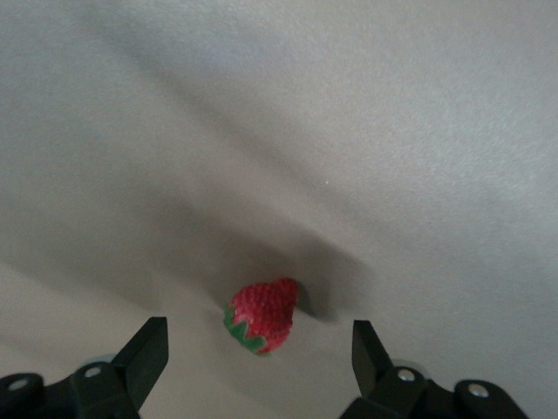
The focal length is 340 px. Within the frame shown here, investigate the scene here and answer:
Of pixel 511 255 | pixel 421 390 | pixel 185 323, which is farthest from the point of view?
pixel 185 323

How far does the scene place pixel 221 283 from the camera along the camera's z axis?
16.7 centimetres

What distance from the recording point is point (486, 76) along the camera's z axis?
132mm

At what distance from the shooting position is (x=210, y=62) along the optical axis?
0.450 feet

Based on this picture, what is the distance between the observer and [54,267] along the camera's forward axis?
0.17m

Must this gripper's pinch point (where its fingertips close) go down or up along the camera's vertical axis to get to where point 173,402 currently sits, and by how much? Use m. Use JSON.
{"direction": "down", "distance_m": 0.047}

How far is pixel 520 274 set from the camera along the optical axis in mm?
156

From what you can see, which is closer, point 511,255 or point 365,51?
point 365,51

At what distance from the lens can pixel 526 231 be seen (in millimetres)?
150

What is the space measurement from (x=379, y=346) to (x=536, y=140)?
10.6 cm

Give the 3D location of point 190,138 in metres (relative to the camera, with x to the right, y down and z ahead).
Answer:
(-0.040, -0.033, 0.147)

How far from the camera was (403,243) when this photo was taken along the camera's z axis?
0.509 feet

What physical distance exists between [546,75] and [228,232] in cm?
14.5

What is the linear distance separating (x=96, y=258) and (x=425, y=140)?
0.538 feet

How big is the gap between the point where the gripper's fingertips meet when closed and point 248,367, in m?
0.03

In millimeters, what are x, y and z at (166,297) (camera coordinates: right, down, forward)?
(-59, 43, 172)

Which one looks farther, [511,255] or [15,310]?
[15,310]

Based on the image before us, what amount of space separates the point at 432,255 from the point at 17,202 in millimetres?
199

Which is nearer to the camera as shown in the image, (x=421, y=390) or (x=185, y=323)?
(x=421, y=390)

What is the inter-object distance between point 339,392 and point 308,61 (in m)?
0.17

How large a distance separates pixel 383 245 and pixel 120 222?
0.408ft

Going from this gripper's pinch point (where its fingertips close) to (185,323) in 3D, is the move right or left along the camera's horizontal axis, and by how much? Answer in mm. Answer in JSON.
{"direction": "left", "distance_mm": 40}

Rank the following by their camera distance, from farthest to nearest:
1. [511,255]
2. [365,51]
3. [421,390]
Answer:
[511,255]
[365,51]
[421,390]

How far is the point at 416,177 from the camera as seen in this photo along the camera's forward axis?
0.478ft

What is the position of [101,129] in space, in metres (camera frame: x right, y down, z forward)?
(-0.080, -0.037, 0.148)

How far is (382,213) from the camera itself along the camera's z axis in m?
0.15

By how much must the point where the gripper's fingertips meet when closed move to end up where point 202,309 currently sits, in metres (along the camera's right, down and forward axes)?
(-0.030, -0.013, 0.009)
